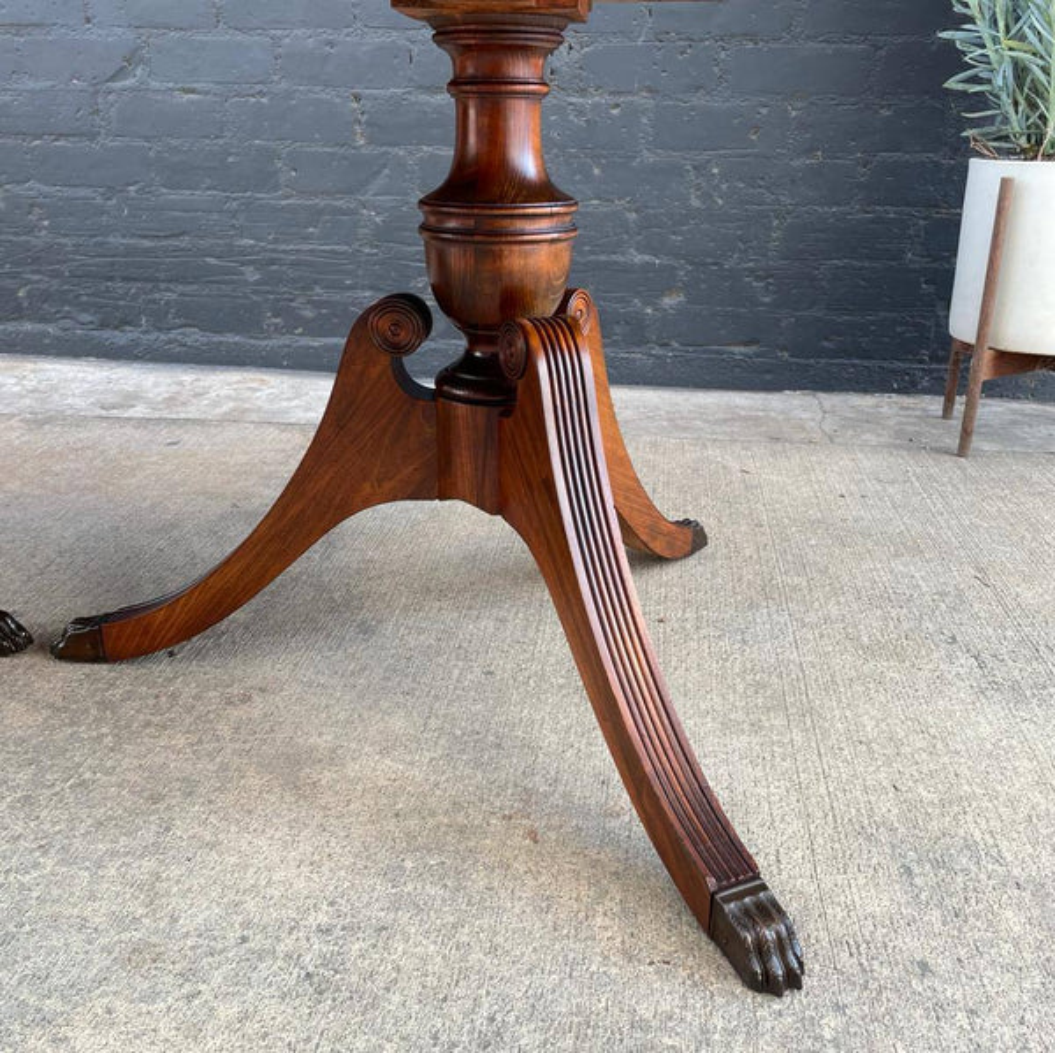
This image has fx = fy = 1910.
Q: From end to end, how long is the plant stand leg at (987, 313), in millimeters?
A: 341 mm
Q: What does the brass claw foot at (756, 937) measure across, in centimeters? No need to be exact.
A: 5 cm
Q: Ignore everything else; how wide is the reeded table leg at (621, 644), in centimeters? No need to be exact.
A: 5 cm
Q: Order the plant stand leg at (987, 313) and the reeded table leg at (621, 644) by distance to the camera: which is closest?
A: The reeded table leg
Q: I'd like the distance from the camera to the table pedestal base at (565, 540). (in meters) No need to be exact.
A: 1.38 m
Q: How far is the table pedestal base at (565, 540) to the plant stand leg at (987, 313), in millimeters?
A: 1087 mm
